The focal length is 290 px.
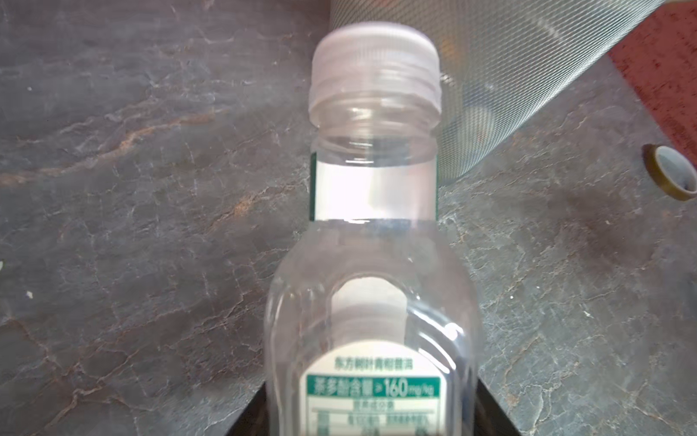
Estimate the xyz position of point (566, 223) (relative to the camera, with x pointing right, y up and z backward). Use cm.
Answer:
(27.4, -0.6, -34.3)

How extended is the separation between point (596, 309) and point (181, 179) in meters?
0.441

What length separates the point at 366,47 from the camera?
0.072 m

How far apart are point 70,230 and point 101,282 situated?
0.154ft

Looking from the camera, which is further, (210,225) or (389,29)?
(210,225)

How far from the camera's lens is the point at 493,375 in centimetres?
25.2

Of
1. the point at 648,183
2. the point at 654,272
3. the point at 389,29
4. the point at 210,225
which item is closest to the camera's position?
the point at 389,29

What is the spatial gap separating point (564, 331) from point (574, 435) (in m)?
0.084

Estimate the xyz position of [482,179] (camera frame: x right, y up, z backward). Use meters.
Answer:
(0.165, 0.044, -0.343)

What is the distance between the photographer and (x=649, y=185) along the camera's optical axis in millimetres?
411

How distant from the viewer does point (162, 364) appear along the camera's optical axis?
212mm

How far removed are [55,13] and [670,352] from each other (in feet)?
2.402

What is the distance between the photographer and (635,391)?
0.273 meters

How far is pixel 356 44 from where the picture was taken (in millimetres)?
73

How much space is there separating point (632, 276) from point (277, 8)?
55.2 cm

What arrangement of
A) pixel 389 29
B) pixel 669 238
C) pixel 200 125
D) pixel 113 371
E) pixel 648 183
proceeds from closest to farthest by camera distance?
pixel 389 29 → pixel 113 371 → pixel 200 125 → pixel 669 238 → pixel 648 183

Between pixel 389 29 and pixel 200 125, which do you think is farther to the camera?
pixel 200 125

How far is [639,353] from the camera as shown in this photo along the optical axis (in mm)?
292

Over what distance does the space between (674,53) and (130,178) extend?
875mm

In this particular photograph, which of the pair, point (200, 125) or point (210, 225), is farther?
point (200, 125)

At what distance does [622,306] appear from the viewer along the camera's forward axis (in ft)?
1.021

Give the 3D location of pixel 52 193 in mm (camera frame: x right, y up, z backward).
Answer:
(-228, 18, -243)

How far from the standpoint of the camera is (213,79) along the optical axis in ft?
1.040
